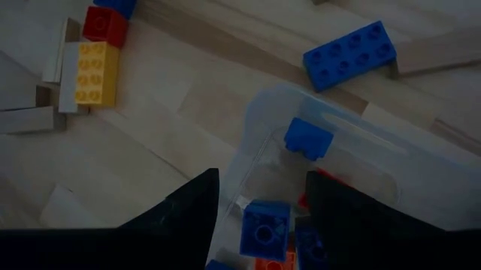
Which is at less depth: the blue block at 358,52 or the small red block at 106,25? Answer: the blue block
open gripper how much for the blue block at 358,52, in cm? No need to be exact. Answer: roughly 3 centimeters
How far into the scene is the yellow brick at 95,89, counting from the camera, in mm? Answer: roughly 242 millimeters
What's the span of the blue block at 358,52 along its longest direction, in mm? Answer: roughly 65 millimeters
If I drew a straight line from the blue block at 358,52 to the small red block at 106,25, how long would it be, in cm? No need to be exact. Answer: roughly 24 centimeters
